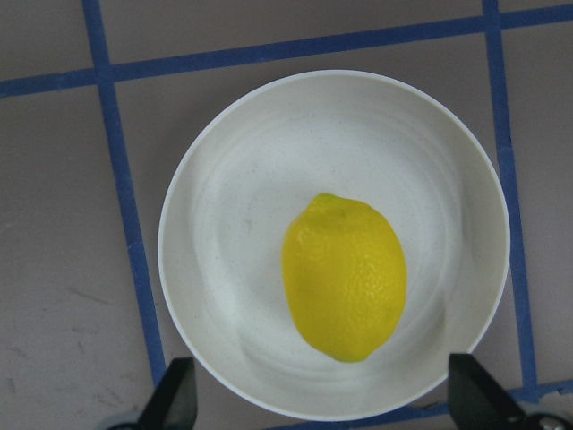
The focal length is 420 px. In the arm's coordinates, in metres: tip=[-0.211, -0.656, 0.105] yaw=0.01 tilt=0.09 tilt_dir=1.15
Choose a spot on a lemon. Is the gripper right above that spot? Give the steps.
Lemon: at (343, 255)
Spot straight below the gripper: (309, 328)
Offset right in the picture ≈ 0.016 m
Offset up in the picture ≈ 0.037 m
Picture right, in the arm's axes = (cos(yaw), sin(yaw)) = (cos(0.01), sin(0.01)) = (1.000, 0.010)
Picture up, in the arm's axes = (-sin(yaw), cos(yaw)) = (-0.010, 1.000)
Move = offset right × picture right + offset up × picture up = 0.016 × (1.000, 0.010) + 0.037 × (-0.010, 1.000) = (0.016, 0.037) m
Goal = tip + move = (-0.211, -0.656) + (0.016, 0.037) = (-0.195, -0.619) m
Length of the move = √(0.016² + 0.037²) = 0.040 m
Lined up (within 0.02 m)? 0.040 ≥ 0.02, so no
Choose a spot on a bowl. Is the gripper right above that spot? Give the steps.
Bowl: at (363, 136)
Spot straight below the gripper: (309, 328)
Offset right in the picture ≈ 0.038 m
Offset up in the picture ≈ 0.101 m
Picture right, in the arm's axes = (cos(yaw), sin(yaw)) = (cos(0.01), sin(0.01)) = (1.000, 0.010)
Picture up, in the arm's axes = (-sin(yaw), cos(yaw)) = (-0.010, 1.000)
Move = offset right × picture right + offset up × picture up = 0.038 × (1.000, 0.010) + 0.101 × (-0.010, 1.000) = (0.037, 0.101) m
Goal = tip + move = (-0.211, -0.656) + (0.037, 0.101) = (-0.174, -0.555) m
Length of the move = √(0.037² + 0.101²) = 0.108 m
Lined up (within 0.02 m)? 0.108 ≥ 0.02, so no
